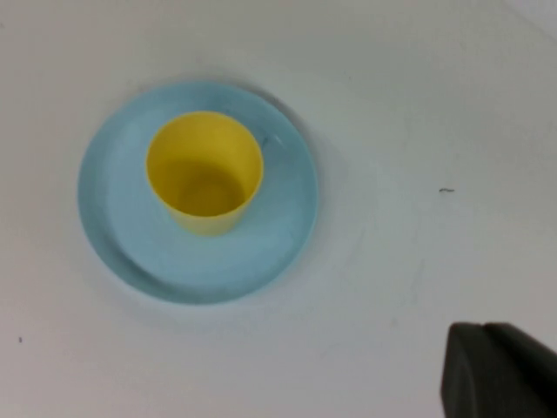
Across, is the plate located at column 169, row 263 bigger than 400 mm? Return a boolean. False
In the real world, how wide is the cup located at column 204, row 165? I'd say 93 mm.
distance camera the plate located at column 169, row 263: Roughly 423 mm from the viewpoint.
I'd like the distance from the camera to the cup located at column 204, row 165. It's 436 mm away.
